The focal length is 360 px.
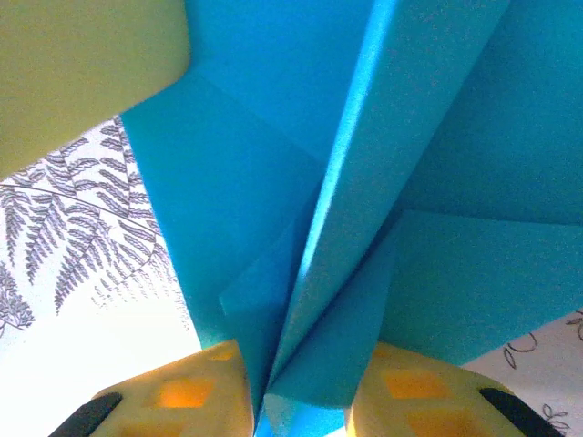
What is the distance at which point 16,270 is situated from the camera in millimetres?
150

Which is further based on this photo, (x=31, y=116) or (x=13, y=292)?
(x=13, y=292)

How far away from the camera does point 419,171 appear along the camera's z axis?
7.5cm

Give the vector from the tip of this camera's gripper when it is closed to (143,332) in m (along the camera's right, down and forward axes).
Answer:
(-0.054, 0.005, 0.031)

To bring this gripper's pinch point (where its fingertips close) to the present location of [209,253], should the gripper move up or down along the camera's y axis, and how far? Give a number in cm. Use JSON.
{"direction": "up", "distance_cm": 2.7}

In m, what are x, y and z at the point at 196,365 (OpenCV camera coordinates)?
(-0.020, 0.031, 0.074)

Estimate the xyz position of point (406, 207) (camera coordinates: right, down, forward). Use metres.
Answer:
(0.025, -0.002, 0.078)

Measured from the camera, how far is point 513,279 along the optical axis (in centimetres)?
7.4

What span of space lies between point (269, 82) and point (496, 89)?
4.4 cm

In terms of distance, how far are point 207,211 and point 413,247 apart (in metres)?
0.05

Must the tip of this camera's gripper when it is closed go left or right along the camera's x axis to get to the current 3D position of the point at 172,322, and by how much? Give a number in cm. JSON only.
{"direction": "left", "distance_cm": 4.2}

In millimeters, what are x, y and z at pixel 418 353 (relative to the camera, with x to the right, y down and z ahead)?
(28, 30, 79)

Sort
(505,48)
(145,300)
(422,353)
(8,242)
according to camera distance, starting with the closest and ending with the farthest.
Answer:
(505,48)
(422,353)
(145,300)
(8,242)

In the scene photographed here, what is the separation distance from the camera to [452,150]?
0.235 ft

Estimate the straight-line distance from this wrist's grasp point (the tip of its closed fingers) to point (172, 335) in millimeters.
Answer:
50

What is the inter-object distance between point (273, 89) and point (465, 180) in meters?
0.04

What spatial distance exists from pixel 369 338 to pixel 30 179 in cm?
13.6

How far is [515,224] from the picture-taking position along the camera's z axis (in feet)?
0.23

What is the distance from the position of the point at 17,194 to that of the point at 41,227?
0.056 ft

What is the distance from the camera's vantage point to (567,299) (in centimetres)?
7.1

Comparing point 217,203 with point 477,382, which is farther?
point 217,203

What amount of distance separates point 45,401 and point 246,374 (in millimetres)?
144

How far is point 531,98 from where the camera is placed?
2.57 inches

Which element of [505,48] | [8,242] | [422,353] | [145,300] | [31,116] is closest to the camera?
[31,116]

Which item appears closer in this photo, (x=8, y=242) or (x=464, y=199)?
(x=464, y=199)

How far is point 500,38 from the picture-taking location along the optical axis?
64mm

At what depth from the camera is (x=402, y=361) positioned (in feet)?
0.24
